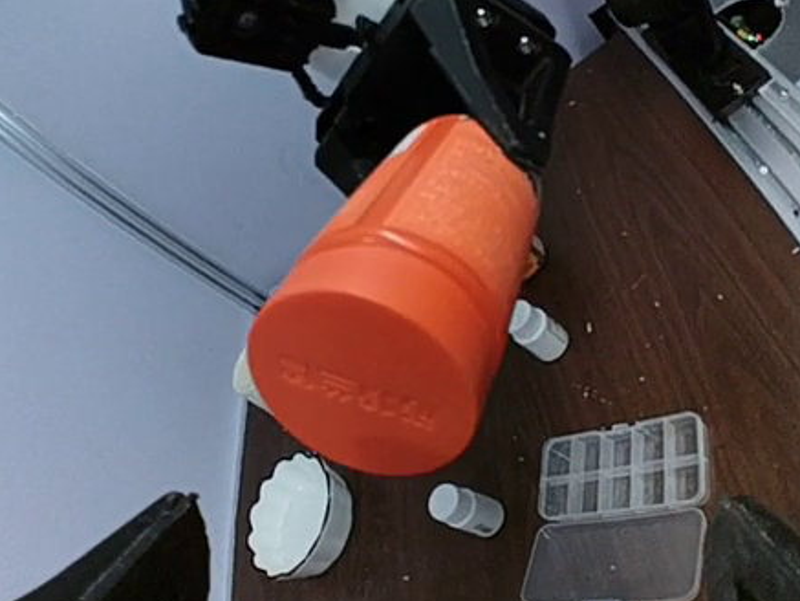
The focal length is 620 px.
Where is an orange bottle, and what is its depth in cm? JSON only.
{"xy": [376, 347], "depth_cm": 11.6}
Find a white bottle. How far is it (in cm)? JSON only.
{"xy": [462, 508], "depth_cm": 42.4}
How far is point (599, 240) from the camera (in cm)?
56.1
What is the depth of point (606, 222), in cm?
57.1
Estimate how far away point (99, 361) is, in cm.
71.1
